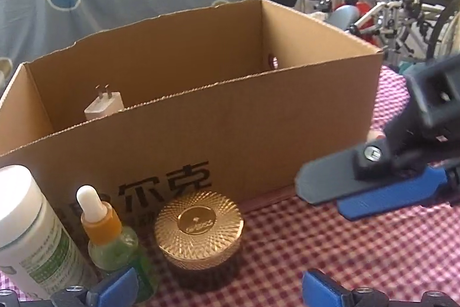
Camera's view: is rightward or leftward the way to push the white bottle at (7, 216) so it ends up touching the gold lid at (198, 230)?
rightward
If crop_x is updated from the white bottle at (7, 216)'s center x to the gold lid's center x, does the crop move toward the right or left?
right
